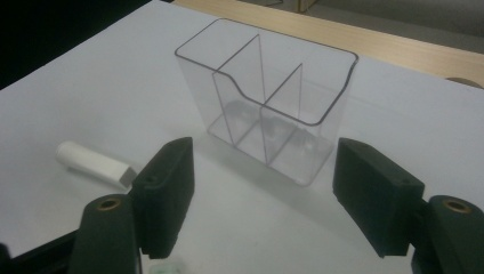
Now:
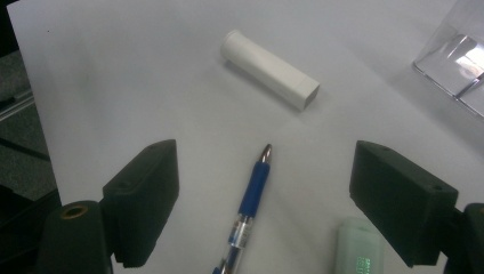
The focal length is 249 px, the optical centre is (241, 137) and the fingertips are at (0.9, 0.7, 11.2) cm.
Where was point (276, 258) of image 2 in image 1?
out of view
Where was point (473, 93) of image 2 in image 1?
[246, 139]
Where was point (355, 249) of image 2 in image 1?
out of view
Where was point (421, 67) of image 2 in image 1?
[212, 131]
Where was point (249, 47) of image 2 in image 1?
[76, 151]
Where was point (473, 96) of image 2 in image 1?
[247, 142]
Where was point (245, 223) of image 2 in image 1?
out of view
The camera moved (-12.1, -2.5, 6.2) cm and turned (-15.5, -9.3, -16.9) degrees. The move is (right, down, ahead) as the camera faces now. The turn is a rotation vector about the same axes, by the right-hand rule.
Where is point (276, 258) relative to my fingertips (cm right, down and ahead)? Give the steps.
Match in image 1: out of view, so can't triangulate
Depth ~ 15.8 cm
Right of the camera = (x - centre x) * depth / focal length = (276 - 241) * 15.8 / 249 = 2.2 cm
Down from the camera = (y - centre y) * depth / focal length = (258 - 137) * 15.8 / 249 = 7.7 cm
From the fingertips = (right, down, depth) - fingertips = (2.2, 7.7, 15.8) - (0.9, 0.7, 11.2) = (1.3, 7.0, 4.6) cm
Between the fingers? no
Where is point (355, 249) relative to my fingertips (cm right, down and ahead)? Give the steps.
Match in image 1: out of view, so can't triangulate
Depth ~ 14.2 cm
Right of the camera = (x - centre x) * depth / focal length = (355 - 241) * 14.2 / 249 = 6.5 cm
Down from the camera = (y - centre y) * depth / focal length = (249 - 137) * 14.2 / 249 = 6.4 cm
From the fingertips = (right, down, depth) - fingertips = (6.5, 6.4, 14.2) - (0.9, 0.7, 11.2) = (5.6, 5.7, 3.0) cm
Between the fingers? no
